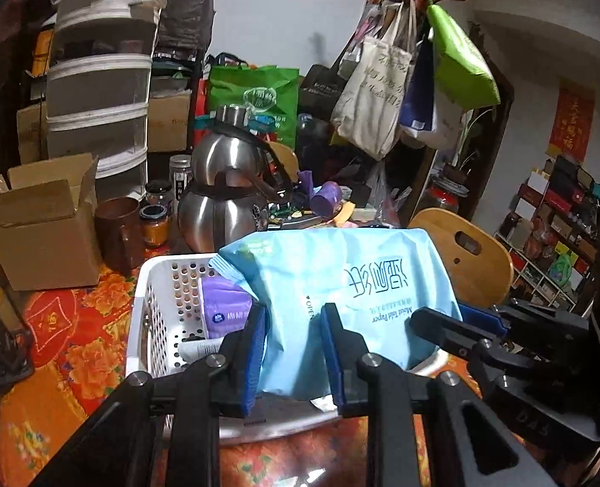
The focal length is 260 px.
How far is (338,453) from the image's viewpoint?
232mm

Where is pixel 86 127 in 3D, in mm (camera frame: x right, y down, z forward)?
(-375, -207, 313)

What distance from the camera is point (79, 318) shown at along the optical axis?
29.0cm

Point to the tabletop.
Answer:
(66,356)

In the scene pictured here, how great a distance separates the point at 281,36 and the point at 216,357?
4.811 feet

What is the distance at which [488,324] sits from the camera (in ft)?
0.415

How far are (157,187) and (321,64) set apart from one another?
1.204 m

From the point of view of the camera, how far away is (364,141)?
31.70 inches

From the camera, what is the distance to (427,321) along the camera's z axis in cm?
13.3

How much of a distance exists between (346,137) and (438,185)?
157.7 cm

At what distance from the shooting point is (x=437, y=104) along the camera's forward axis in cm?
62.9

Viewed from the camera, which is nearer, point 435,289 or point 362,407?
point 362,407

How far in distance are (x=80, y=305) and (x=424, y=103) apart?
3.174 feet

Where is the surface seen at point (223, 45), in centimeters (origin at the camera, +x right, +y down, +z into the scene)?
(-35.9, -95.6, 96.0)

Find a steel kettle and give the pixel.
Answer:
(223, 195)

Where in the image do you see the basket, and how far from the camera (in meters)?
[151, 314], 0.246 meters

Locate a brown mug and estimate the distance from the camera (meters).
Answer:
(119, 233), 0.357 meters

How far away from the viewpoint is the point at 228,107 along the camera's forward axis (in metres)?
0.357

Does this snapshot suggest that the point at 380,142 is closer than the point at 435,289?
No

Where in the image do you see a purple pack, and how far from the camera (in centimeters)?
(225, 305), 24.9 centimeters

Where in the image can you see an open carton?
[41, 221]

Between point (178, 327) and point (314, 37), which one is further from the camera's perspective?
point (314, 37)

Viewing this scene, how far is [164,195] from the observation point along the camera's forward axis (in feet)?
1.593
